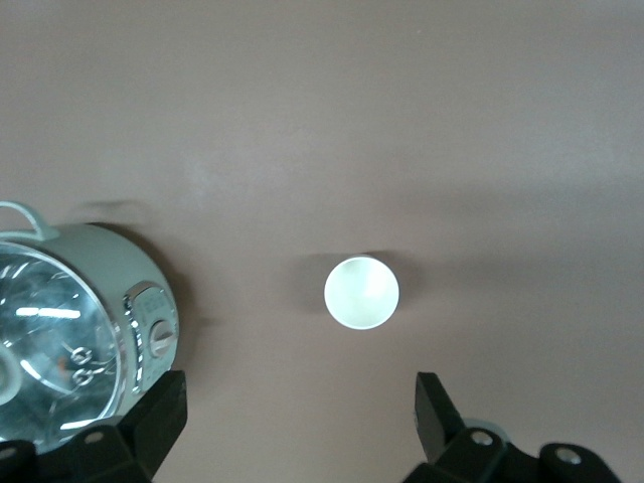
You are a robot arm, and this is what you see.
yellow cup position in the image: Not in view.
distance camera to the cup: 41.6 cm.
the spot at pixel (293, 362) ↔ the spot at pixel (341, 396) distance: 7.8 cm.
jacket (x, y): No jacket in view.
